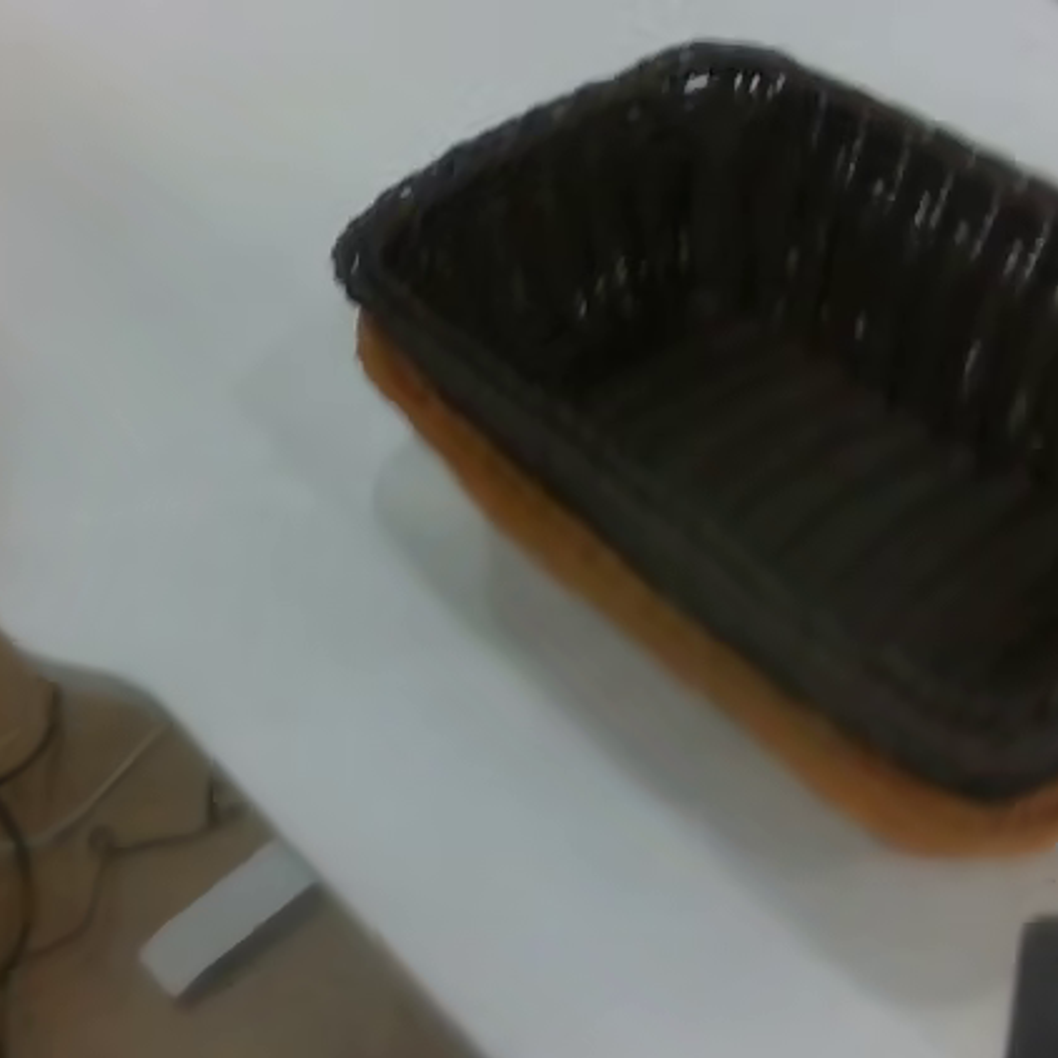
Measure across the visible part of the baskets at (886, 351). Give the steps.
Actual size ~ 20.2 cm
Edge pixels: (645, 643), (1032, 176)
Size in pixels = sqrt((1032 - 645)**2 + (643 - 176)**2) = 607 px
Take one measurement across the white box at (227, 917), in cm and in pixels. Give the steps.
Actual size ~ 7.0 cm
Edge pixels: (205, 890), (254, 951)
Size in pixels = sqrt((254 - 205)**2 + (951 - 890)**2) = 78 px
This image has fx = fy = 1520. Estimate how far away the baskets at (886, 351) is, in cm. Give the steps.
Depth = focal length * actual size / size in pixels = 1520 * 20.2 / 607 = 50.6 cm
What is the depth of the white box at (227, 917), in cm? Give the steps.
Depth = focal length * actual size / size in pixels = 1520 * 7.0 / 78 = 136.4 cm
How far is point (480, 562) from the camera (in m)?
0.58
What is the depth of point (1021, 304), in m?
0.52
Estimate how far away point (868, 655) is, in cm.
39.5
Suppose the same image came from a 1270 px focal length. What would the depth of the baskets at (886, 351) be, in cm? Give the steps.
Depth = focal length * actual size / size in pixels = 1270 * 20.2 / 607 = 42.3 cm
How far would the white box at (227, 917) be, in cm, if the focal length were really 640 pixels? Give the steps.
Depth = focal length * actual size / size in pixels = 640 * 7.0 / 78 = 57.4 cm
